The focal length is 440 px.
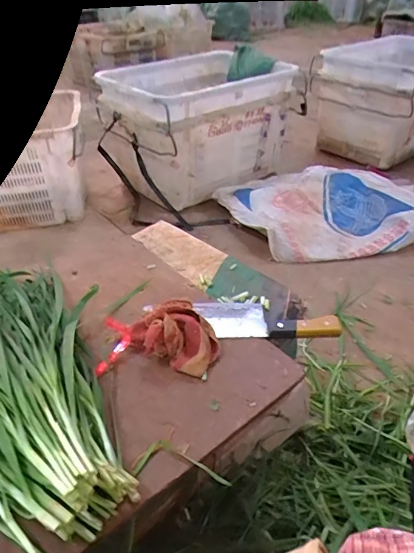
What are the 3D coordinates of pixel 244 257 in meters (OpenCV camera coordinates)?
(0.117, -0.058, 1.359)

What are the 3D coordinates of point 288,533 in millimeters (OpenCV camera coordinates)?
(107, 337, 573)

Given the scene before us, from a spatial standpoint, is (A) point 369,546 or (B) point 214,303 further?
(B) point 214,303

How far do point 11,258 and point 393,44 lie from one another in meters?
1.698

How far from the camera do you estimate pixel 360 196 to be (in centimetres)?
145.5

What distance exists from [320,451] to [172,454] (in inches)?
16.41

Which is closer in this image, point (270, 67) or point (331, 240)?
point (331, 240)

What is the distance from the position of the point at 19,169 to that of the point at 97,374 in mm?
1038

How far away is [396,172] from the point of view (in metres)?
1.731

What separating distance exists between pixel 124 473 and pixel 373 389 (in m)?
0.709

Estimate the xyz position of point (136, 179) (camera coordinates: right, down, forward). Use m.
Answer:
(-0.260, -0.355, 1.598)

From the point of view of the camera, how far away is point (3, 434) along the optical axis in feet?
1.336

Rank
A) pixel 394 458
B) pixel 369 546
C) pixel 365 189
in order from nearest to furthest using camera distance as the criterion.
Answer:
pixel 369 546, pixel 394 458, pixel 365 189

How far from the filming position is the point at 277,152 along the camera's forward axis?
1736 mm

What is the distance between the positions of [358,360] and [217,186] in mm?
834

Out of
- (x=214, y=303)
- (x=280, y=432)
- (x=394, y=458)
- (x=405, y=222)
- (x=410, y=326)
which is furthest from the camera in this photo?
(x=405, y=222)

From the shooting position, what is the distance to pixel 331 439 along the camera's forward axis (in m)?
0.794

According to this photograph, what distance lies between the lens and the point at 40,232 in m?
1.457

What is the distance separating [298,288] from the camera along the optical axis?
1216mm

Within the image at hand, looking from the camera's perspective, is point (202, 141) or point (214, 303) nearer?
point (214, 303)

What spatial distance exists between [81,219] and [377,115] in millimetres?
1173

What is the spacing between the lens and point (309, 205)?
4.786 ft

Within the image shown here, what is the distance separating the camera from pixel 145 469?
44.3cm
